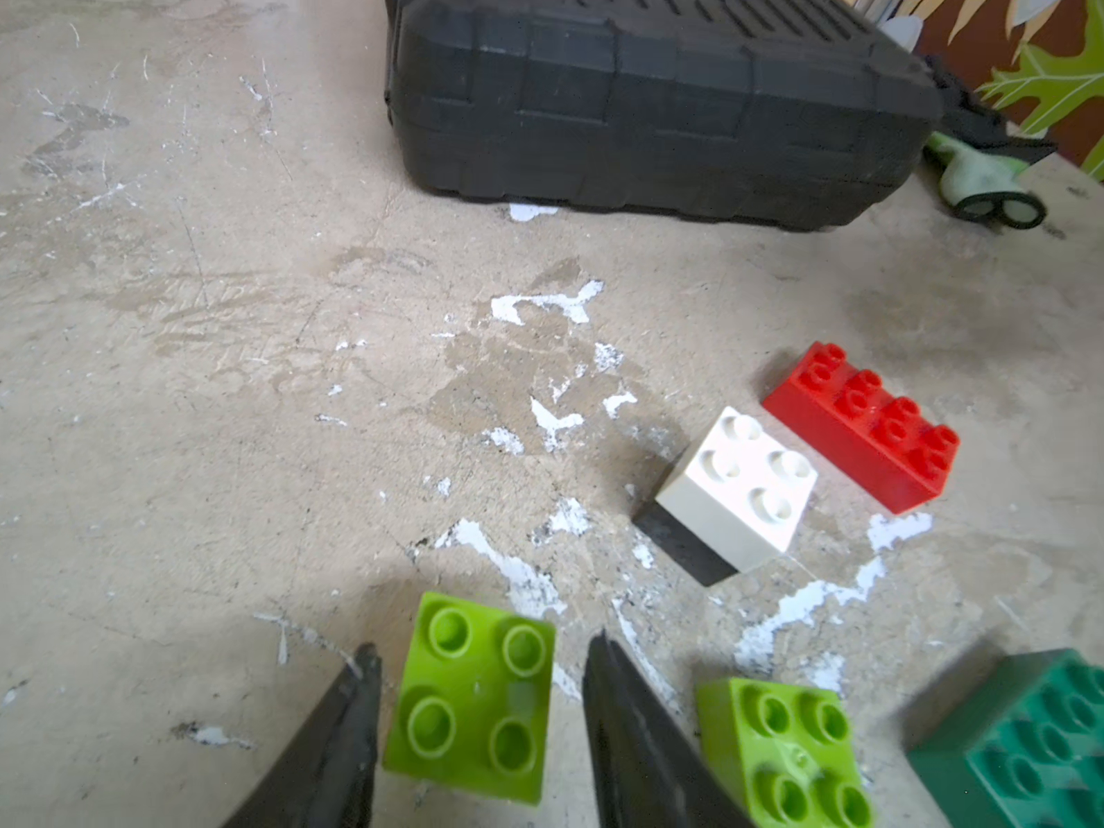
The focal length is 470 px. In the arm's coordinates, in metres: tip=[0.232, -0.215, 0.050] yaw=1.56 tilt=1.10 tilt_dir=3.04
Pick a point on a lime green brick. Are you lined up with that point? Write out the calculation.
Lime green brick: pixel (472, 711)
Where the gripper would land if lowered vertically: (492, 668)
Error right in the picture ≈ -0.004 m
Error up in the picture ≈ -0.007 m
Picture right, in the arm's axes = (cos(yaw), sin(yaw)) = (cos(1.56), sin(1.56)) = (0.011, 1.000)
Picture up, in the arm's axes = (-sin(yaw), cos(yaw)) = (-1.000, 0.011)
Move = error right · picture right + error up · picture up = -0.004 · (0.011, 1.000) + (-0.007) · (-1.000, 0.011) = (0.007, -0.004) m
New position = tip + move = (0.232, -0.215) + (0.007, -0.004) = (0.239, -0.219) m
Distance to move = √(0.007² + (-0.004)²) = 0.008 m
Lined up (within 0.02 m)? 0.008 < 0.02, so yes
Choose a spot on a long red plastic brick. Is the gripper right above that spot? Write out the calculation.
Long red plastic brick: pixel (865, 427)
Where the gripper would land if lowered vertically: (492, 668)
Error right in the picture ≈ 0.153 m
Error up in the picture ≈ 0.085 m
Picture right, in the arm's axes = (cos(yaw), sin(yaw)) = (cos(1.56), sin(1.56)) = (0.011, 1.000)
Picture up, in the arm's axes = (-sin(yaw), cos(yaw)) = (-1.000, 0.011)
Move = error right · picture right + error up · picture up = 0.153 · (0.011, 1.000) + 0.085 · (-1.000, 0.011) = (-0.083, 0.154) m
New position = tip + move = (0.232, -0.215) + (-0.083, 0.154) = (0.149, -0.061) m
Distance to move = √((-0.083)² + 0.154²) = 0.175 m
Lined up (within 0.02 m)? 0.175 ≥ 0.02, so no
